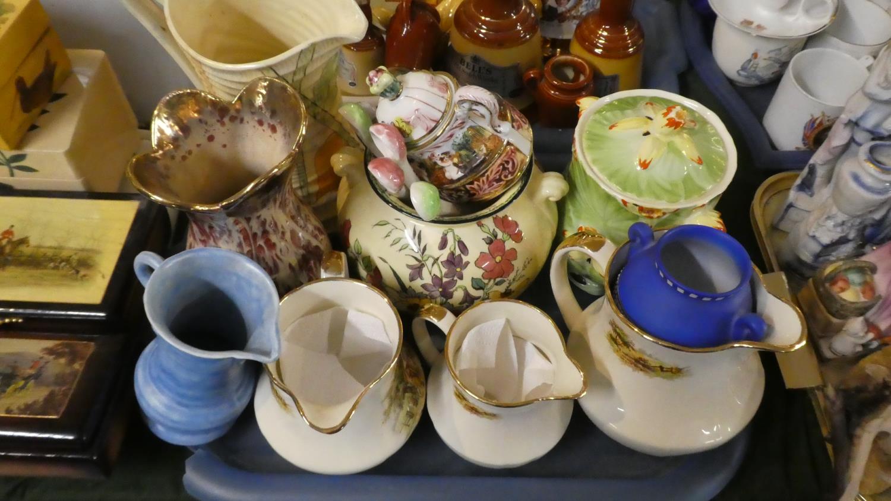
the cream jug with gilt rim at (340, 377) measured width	115 mm
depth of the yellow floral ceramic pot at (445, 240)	592 mm
